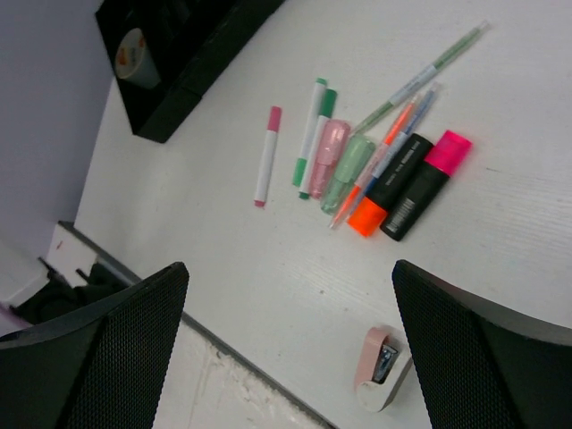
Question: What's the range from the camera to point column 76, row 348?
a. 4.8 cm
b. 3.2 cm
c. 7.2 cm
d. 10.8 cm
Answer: c

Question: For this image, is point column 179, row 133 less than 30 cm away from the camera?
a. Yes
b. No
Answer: b

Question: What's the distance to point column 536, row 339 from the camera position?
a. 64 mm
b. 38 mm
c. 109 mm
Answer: a

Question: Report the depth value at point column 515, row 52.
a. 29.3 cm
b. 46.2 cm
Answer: a

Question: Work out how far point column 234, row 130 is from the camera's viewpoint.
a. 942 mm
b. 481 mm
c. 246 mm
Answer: b

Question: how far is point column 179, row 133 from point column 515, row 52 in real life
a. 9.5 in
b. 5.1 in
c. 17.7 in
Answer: c

